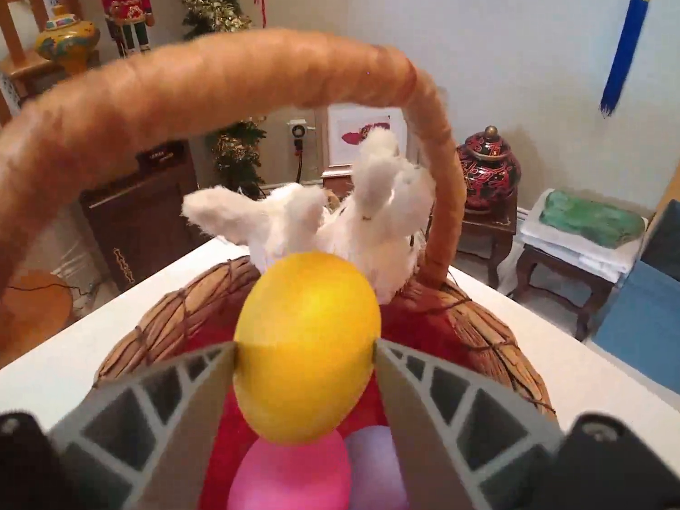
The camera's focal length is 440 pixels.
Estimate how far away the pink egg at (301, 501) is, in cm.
14.4
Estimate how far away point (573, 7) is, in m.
1.059
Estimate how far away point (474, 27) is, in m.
1.219
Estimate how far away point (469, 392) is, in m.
0.092
